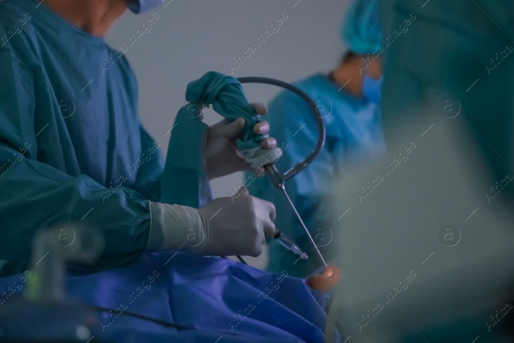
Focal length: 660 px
1. Estimate the distance between the camera and the white latex glove @ [213, 226]. Tell me briefly.
I'd say 35.2 inches.
2. Before I do anything, I need to know how wide the syringe is. Tell me briefly.
Best guess: 0.6 inches.
3. What's the camera depth reading for the black cable @ [313, 111]? Tell me briefly.
About 42.5 inches from the camera.
